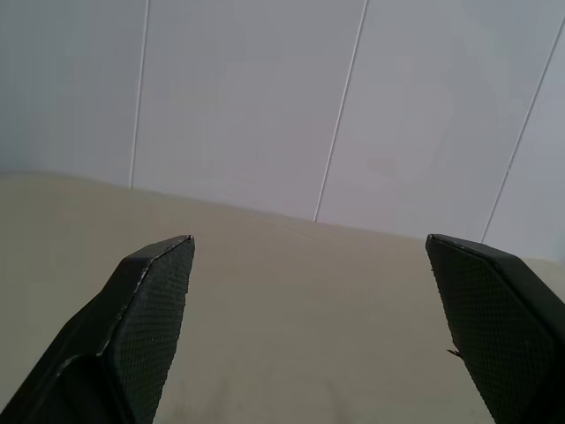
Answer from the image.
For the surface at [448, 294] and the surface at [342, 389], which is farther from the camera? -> surface at [342, 389]
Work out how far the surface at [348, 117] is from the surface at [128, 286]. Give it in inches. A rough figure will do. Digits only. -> 25
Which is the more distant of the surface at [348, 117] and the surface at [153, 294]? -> surface at [348, 117]
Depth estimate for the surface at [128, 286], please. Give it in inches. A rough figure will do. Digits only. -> 3
